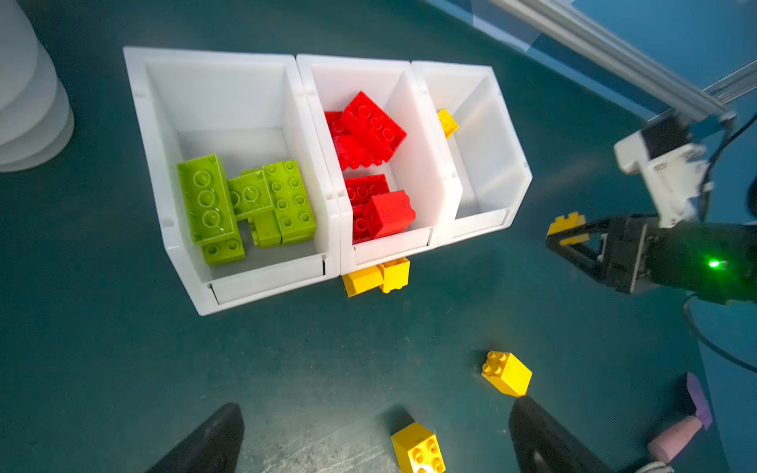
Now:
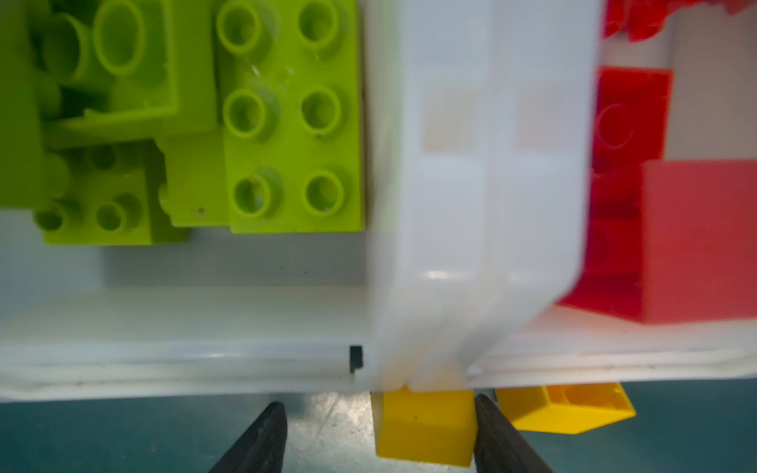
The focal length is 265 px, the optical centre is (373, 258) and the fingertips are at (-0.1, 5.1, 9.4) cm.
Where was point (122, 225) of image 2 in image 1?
[237, 247]
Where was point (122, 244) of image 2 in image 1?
[235, 255]
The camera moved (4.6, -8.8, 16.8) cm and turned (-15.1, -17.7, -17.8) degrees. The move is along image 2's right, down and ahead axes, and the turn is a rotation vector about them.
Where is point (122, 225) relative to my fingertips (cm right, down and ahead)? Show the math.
In image 1: (237, 247)
Lens distortion: small
With the camera's turn undone = (237, 247) rotated by (15.1, 17.7, 17.8) degrees = (343, 152)
Disparity in x = 343 - 122 = 221 px
Pixels from centre = 343 - 373 = -30 px
Depth = (focal length * move right - pixels from centre * move ahead) / disparity = (265 * 4.6 - (-30) * 16.8) / 221 = (1219 - (-504)) / 221 = 1723 / 221 = 7.8 cm
Right of the camera = (x - centre x) * depth / focal length = (122 - 373) * 7.8 / 265 = -7.4 cm
Down from the camera = (y - centre y) * depth / focal length = (225 - 258) * 7.8 / 265 = -1.0 cm
From the fingertips = (right, down, depth) - fingertips = (-7.4, -1.0, 7.8) - (-0.1, 5.1, 9.4) = (-7.3, -6.1, -1.6) cm
Between the fingers? no
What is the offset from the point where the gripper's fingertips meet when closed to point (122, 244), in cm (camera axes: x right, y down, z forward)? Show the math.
In image 1: (235, 255)
Lens distortion: small
With the camera's turn undone = (235, 255) rotated by (15.1, 17.7, 17.8) degrees = (339, 159)
Disparity in x = 339 - 122 = 217 px
Pixels from centre = 339 - 373 = -34 px
Depth = (focal length * move right - pixels from centre * move ahead) / disparity = (265 * 4.6 - (-34) * 16.8) / 217 = (1219 - (-571.2)) / 217 = 1790.2 / 217 = 8.2 cm
Right of the camera = (x - centre x) * depth / focal length = (122 - 373) * 8.2 / 265 = -7.8 cm
Down from the camera = (y - centre y) * depth / focal length = (244 - 258) * 8.2 / 265 = -0.4 cm
From the fingertips = (right, down, depth) - fingertips = (-7.8, -0.4, 8.2) - (-0.1, 5.1, 9.4) = (-7.7, -5.5, -1.2) cm
Between the fingers? no
